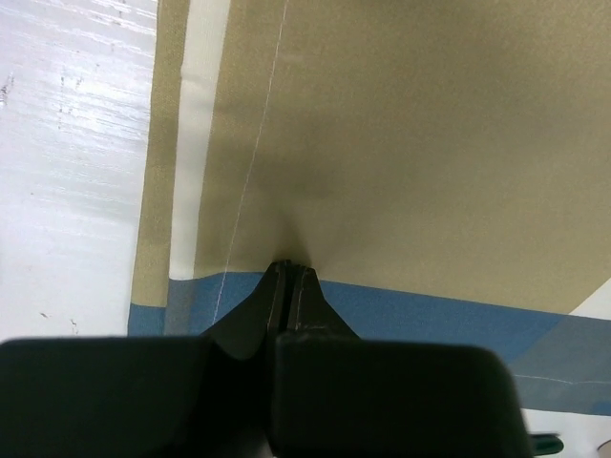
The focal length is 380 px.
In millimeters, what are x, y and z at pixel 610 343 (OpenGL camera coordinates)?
(169, -61, -205)

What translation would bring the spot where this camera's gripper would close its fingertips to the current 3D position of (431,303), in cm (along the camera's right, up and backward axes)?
(6.3, -1.6, -1.9)

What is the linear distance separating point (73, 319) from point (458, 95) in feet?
0.565

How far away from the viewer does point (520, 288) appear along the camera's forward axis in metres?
0.167

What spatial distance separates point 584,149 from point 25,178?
7.10 inches

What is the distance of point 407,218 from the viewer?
135 mm

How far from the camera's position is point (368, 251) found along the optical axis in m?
0.145

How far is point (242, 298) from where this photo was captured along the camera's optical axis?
0.156m

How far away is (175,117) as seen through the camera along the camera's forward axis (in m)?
0.106

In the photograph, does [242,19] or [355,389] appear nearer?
[355,389]

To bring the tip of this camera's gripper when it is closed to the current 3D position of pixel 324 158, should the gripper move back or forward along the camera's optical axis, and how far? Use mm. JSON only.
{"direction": "back", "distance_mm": 32}

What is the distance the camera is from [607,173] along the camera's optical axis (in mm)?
130

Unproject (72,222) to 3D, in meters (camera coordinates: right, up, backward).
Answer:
(-0.080, 0.003, -0.127)

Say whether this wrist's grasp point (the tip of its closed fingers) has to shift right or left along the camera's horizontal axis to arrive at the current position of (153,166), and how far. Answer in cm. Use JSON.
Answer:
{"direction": "left", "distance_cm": 4.1}

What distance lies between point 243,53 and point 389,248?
86mm

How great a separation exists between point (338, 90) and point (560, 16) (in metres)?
0.060

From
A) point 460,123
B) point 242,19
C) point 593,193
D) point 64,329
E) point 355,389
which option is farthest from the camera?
point 64,329

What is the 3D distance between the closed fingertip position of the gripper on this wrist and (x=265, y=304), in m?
0.049

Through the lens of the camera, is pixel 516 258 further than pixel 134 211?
Yes

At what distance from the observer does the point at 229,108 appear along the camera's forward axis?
10.5 cm

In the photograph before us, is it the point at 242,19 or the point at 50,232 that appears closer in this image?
the point at 242,19

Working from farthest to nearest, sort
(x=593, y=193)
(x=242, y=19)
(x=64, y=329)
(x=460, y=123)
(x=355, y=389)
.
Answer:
(x=64, y=329)
(x=593, y=193)
(x=460, y=123)
(x=242, y=19)
(x=355, y=389)

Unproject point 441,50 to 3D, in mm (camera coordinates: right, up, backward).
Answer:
(36, 49, -99)

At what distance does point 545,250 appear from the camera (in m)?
0.152

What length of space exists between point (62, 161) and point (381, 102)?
0.097 meters

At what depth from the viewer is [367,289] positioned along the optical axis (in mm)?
159
